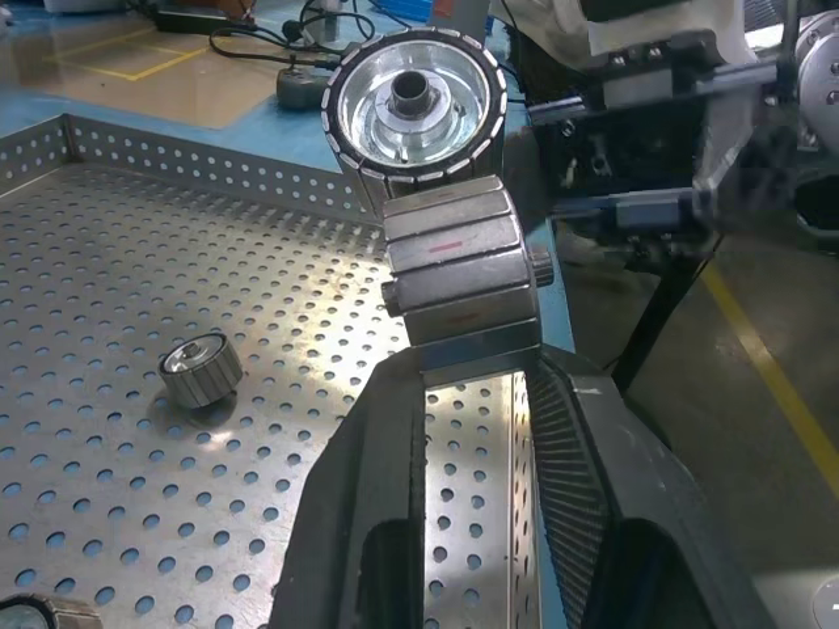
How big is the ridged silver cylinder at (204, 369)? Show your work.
Actual size ≈ 3.3 cm
Opposite edges: (167, 387), (236, 355)
Size in pixels = √((236 - 167)² + (387 - 355)²) = 76 px
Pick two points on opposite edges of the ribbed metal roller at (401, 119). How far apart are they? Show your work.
Actual size ≈ 4.9 cm
Opposite edges: (331, 144), (505, 83)
Size in pixels = √((505 - 331)² + (144 - 83)²) = 184 px
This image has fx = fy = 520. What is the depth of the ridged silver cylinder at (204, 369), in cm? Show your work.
Depth = focal length × actual size / size in pixels = 520 × 3.3 / 76 = 22.6 cm
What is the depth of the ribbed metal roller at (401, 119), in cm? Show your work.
Depth = focal length × actual size / size in pixels = 520 × 4.9 / 184 = 13.8 cm
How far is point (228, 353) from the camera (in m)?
0.239
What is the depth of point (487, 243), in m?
0.097
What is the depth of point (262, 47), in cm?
81.1
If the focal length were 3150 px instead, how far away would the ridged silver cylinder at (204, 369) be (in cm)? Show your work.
Depth = focal length × actual size / size in pixels = 3150 × 3.3 / 76 = 136.8 cm
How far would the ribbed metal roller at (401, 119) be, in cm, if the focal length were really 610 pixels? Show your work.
Depth = focal length × actual size / size in pixels = 610 × 4.9 / 184 = 16.2 cm
